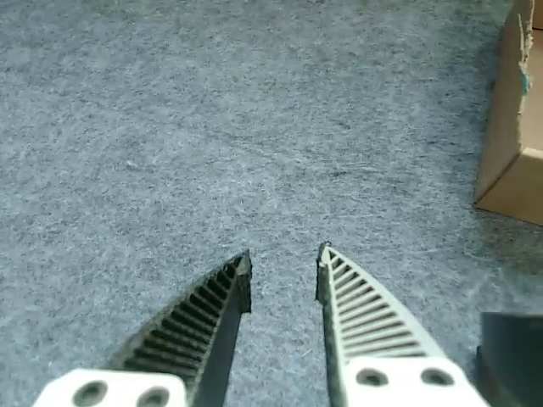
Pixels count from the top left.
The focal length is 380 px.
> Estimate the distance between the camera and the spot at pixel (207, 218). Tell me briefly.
21.4 centimeters, roughly.
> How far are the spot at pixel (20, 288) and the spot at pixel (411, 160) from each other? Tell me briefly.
approx 22.5 centimeters
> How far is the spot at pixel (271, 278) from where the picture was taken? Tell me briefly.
Close to 19.4 centimeters.
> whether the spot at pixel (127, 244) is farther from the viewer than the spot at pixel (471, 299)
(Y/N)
Y.
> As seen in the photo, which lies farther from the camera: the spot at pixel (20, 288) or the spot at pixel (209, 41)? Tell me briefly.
The spot at pixel (209, 41).
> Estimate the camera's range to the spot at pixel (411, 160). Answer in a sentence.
It's roughly 22.0 centimeters from the lens.
